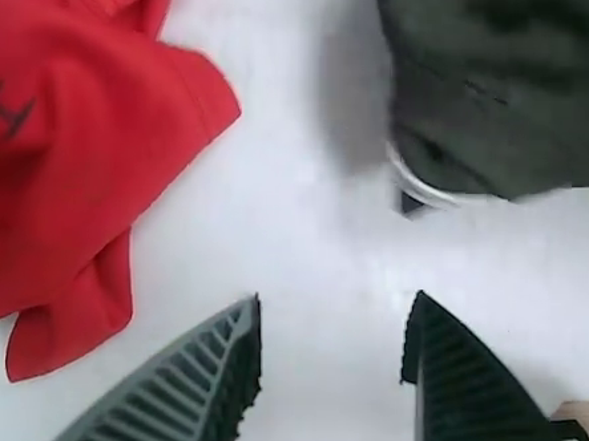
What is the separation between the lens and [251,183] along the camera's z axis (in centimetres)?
24.7

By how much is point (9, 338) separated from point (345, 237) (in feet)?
0.522

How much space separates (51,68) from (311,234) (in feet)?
0.382

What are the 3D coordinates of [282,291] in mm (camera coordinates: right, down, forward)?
(-5, 30, 257)

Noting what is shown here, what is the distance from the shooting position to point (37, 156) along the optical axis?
0.222 m

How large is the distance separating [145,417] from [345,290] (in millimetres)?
165

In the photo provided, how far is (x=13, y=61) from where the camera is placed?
0.206 meters

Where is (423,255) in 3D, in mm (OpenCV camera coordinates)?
(52, 14, 242)

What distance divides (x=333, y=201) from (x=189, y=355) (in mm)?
143

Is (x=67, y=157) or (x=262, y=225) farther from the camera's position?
(x=262, y=225)

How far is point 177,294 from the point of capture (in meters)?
0.266

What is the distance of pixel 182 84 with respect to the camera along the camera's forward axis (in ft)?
0.722

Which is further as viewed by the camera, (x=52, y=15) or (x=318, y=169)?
(x=318, y=169)

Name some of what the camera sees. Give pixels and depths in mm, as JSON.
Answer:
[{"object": "crumpled red shirt", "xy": [16, 112], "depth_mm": 213}]

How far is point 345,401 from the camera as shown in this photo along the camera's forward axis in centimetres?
26.5

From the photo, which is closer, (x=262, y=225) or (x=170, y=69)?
(x=170, y=69)

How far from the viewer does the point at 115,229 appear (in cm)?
23.2

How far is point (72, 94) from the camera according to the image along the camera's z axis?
0.215 m
